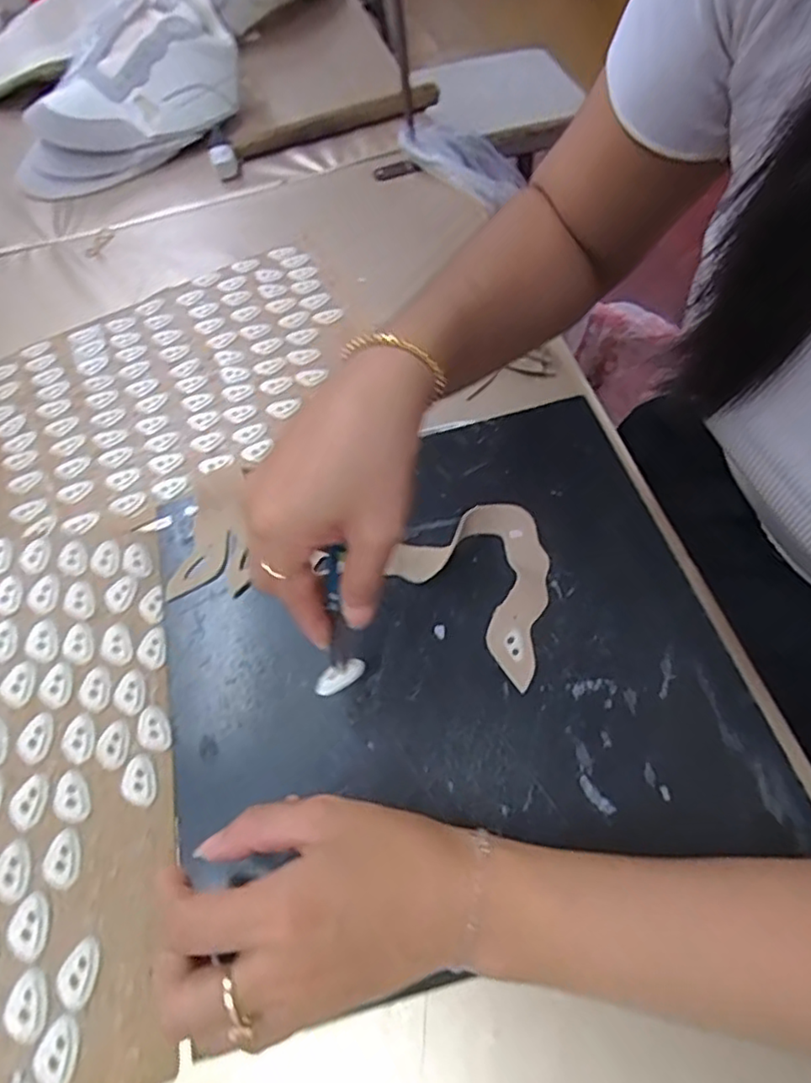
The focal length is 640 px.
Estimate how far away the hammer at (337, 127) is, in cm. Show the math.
Edges: (209, 152), (436, 103)
Real span parallel to the image plane: about 24.8 cm
Span in pixels = sqrt((436 - 209)^2 + (152 - 103)^2) = 232 px
Depth = focal length * real span / span in pixels = 640 * 24.8 / 232 = 68.4 cm
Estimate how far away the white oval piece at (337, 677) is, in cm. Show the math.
Edges: (315, 691), (364, 662)
Real span parallel to the image plane: about 2.9 cm
Span in pixels = sqrt((364 - 315)^2 + (691 - 662)^2) = 57 px
Depth = focal length * real span / span in pixels = 640 * 2.9 / 57 = 32.6 cm
